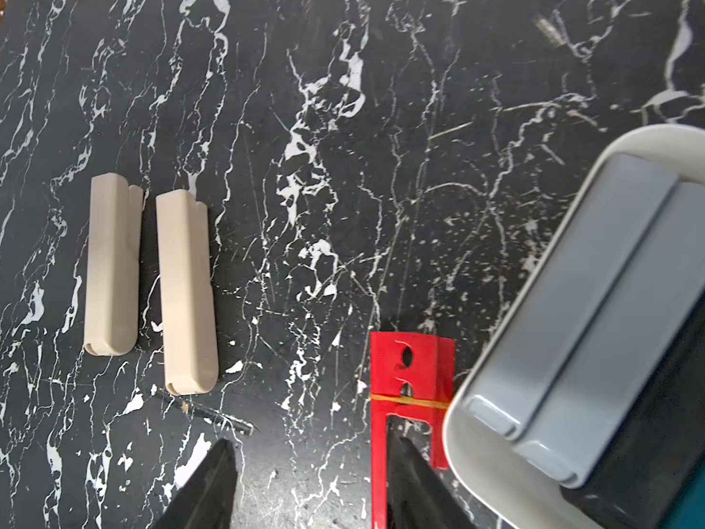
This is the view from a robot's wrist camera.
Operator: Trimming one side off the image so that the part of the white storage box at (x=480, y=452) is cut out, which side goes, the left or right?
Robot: right
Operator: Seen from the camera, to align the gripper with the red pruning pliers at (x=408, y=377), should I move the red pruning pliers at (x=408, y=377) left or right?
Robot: left
